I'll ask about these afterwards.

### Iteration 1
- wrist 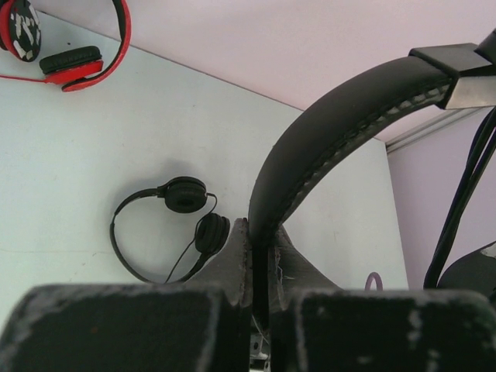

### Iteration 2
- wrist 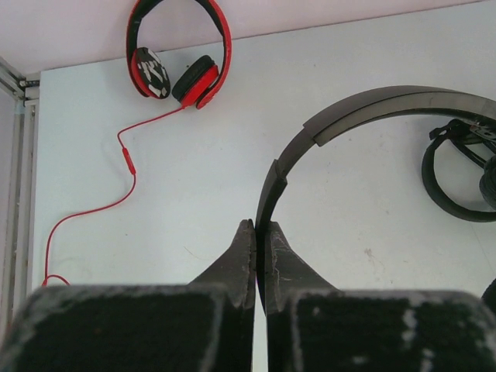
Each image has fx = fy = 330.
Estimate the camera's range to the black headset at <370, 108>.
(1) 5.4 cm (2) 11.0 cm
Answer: 2
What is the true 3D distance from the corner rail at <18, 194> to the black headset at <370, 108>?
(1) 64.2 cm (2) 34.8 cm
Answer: 1
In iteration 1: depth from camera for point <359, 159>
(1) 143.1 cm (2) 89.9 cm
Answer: 2
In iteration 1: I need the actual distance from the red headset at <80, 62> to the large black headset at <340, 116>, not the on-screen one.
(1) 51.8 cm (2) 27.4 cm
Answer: 1
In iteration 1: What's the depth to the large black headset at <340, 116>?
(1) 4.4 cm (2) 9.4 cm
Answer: 2
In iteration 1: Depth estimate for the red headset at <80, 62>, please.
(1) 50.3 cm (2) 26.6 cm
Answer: 1
